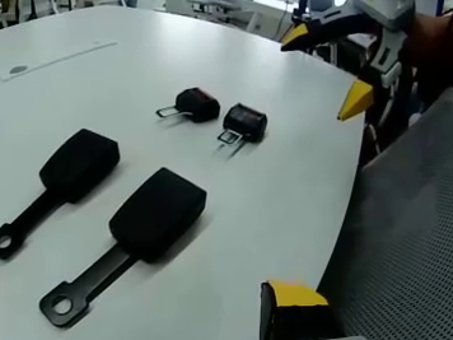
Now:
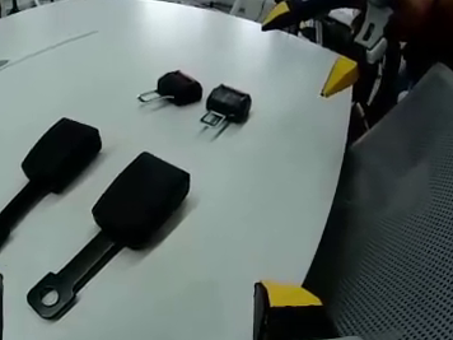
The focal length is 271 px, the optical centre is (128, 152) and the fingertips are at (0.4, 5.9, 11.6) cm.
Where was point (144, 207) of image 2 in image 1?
[161, 223]
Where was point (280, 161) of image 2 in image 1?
[294, 181]
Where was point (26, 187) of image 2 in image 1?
[42, 196]
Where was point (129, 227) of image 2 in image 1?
[144, 241]
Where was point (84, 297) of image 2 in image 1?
[97, 307]
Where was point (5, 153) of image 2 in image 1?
[21, 158]
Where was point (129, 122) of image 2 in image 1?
[146, 137]
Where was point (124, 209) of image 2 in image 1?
[140, 223]
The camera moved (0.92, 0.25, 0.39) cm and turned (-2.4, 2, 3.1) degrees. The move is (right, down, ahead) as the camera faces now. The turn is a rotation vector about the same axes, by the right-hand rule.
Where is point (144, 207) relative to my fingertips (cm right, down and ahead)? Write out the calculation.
Match in image 1: (161, 223)
Lens distortion: small
Corrected for the turn = (161, 223) rotated by (2.4, -2, -3.1) degrees = (155, 209)
Parallax in x = 155 - 144 = 11 px
Pixels from centre = 155 - 128 = 27 px
Depth = (focal length × move right - pixels from centre × move ahead) / parallax = (271 × 0.92 - 27 × 0.39) / 11 = (249.32 - 10.53) / 11 = 238.79 / 11 = 21.7 cm
Right of the camera = (x - centre x) × depth / focal length = (144 - 128) × 21.7 / 271 = 1.3 cm
Down from the camera = (y - centre y) × depth / focal length = (207 - 152) × 21.7 / 271 = 4.4 cm
From the fingertips = (right, down, depth) - fingertips = (1.3, 4.4, 21.7) - (0.4, 5.9, 11.6) = (0.9, -1.5, 10.1) cm
Between the fingers? no
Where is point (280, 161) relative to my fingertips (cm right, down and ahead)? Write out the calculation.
Match in image 1: (294, 181)
Lens distortion: too large to triangulate
Estimated depth ≈ 28.2 cm
Right of the camera ≈ 17.8 cm
Down from the camera ≈ 1.1 cm
From the fingertips = (right, down, depth) - fingertips = (17.8, 1.1, 28.2) - (0.4, 5.9, 11.6) = (17.4, -4.8, 16.6) cm
Between the fingers? no
